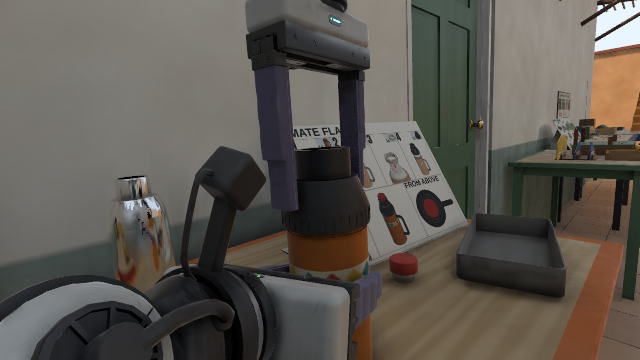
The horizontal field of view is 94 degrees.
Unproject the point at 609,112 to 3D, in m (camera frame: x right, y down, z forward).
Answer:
(6.102, -1.423, 6.348)

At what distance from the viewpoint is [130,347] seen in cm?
8.5

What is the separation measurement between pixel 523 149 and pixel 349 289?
8.641ft

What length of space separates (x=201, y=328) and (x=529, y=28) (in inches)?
111.79

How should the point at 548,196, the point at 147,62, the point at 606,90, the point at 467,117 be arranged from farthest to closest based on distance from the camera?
the point at 606,90, the point at 548,196, the point at 467,117, the point at 147,62

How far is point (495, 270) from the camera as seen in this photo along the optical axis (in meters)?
0.46

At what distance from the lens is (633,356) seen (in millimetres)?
1292

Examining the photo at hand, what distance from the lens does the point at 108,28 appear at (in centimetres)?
53.4

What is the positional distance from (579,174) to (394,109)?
4.674ft

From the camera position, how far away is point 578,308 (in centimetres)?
39.6

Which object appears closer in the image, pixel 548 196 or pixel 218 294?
pixel 218 294

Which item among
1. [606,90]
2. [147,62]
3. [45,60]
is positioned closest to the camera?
[45,60]

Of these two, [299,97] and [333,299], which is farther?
[299,97]

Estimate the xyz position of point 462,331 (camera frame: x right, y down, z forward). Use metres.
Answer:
(0.173, 0.184, 0.366)

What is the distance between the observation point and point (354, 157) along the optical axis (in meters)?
0.34

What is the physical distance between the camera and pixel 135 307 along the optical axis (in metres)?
0.10

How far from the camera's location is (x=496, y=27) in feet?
5.77

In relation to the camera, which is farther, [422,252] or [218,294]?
[422,252]

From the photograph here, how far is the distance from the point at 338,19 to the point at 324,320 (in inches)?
9.76

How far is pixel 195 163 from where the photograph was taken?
0.65 meters

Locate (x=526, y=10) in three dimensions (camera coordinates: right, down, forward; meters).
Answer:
(1.447, -1.187, 2.110)

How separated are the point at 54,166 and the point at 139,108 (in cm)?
16.7

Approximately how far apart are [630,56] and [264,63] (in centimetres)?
882.4
